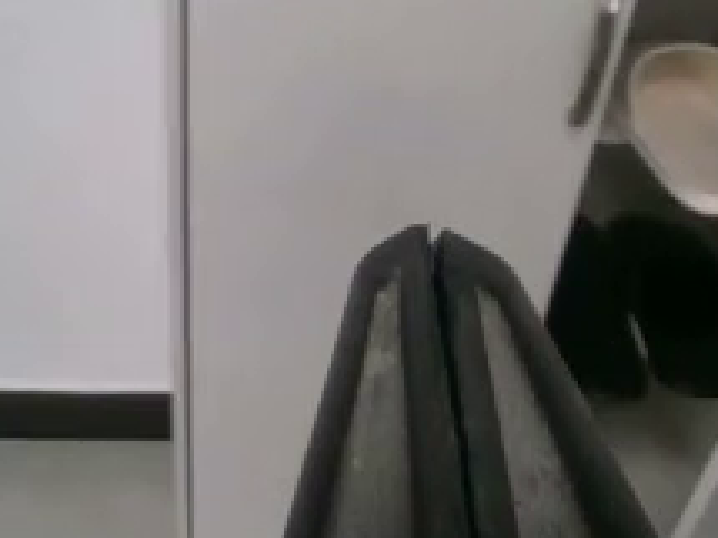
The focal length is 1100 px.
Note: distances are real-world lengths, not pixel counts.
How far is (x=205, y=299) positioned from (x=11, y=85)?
0.989 feet

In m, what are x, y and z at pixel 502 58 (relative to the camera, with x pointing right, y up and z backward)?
(0.073, 0.108, -0.563)

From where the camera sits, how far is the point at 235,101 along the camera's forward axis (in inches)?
22.03

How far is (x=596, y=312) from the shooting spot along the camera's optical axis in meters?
0.829

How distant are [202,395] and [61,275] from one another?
1.024 feet

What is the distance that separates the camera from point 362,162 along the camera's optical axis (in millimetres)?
595

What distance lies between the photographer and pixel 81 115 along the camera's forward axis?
85.7 centimetres

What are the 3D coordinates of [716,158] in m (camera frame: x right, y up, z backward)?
(0.213, 0.066, -0.656)

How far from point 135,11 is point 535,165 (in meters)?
0.349

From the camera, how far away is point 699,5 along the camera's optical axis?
84.4 centimetres

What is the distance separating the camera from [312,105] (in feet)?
1.861

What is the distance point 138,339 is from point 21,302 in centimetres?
11.1

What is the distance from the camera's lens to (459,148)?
59.8 centimetres

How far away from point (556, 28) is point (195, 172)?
202 millimetres

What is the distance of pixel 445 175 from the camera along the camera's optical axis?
1.998ft

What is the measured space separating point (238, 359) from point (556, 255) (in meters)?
0.206

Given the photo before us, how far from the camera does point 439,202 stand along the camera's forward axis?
24.33 inches

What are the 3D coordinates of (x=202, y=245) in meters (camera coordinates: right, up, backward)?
(-0.090, 0.013, -0.620)
